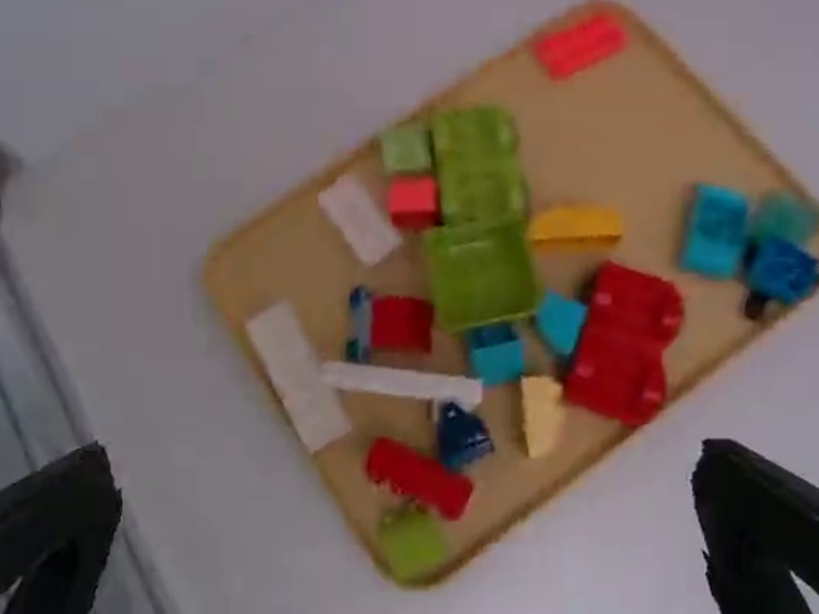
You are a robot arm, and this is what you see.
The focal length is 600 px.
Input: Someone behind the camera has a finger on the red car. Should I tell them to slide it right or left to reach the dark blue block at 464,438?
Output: left
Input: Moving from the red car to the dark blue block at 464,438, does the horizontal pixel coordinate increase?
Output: no
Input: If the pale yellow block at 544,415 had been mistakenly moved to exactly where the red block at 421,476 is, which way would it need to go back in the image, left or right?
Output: right
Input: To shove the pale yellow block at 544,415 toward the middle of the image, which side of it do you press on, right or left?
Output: right
